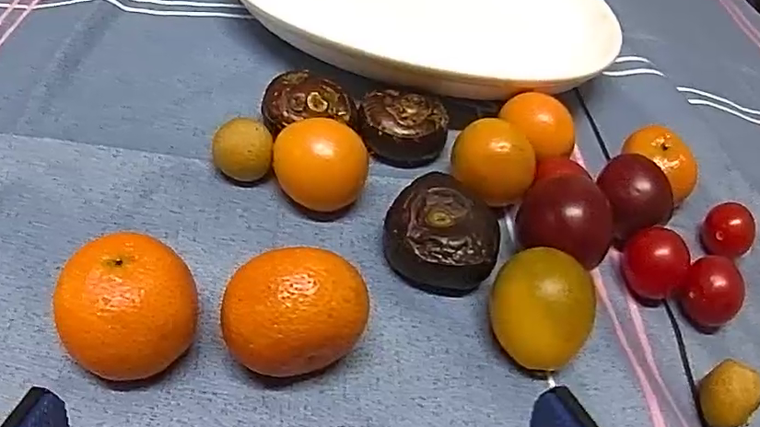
Of the two objects, the yellow-green fruit at (241, 144) and the orange at (123, 293), the one with the shorter real length is the yellow-green fruit.
Taking the red tomato at (656, 256) as reference, the orange at (123, 293) appears on the left side in the photo.
Horizontally in the image, the yellow-green fruit at (241, 144) is, relative to the orange at (123, 293), to the right.
Sliding the yellow-green fruit at (241, 144) over to the red tomato at (656, 256) would move it in the image in this vertical direction: down.
The vertical direction in the picture that takes the yellow-green fruit at (241, 144) to the orange at (123, 293) is down.
